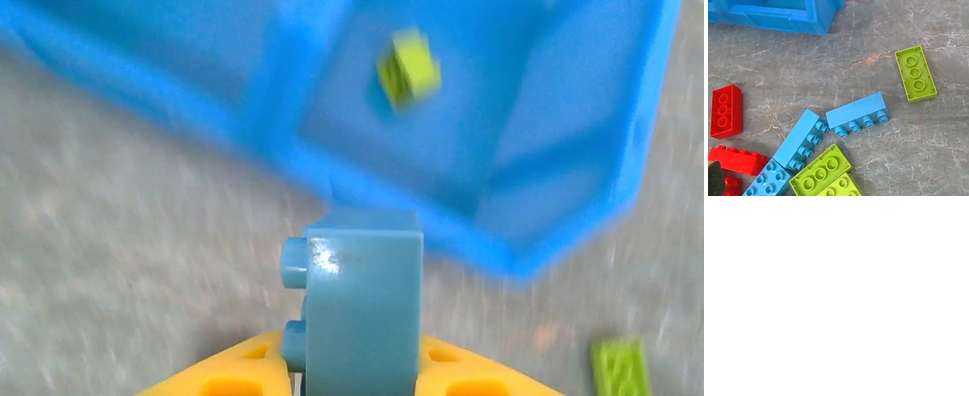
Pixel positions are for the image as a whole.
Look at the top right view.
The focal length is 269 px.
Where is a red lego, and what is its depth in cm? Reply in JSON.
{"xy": [726, 110], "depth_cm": 33.9}
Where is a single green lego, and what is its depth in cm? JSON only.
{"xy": [915, 73], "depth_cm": 30.9}
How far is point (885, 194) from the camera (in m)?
0.269
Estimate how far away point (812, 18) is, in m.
0.319
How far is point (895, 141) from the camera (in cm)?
28.9
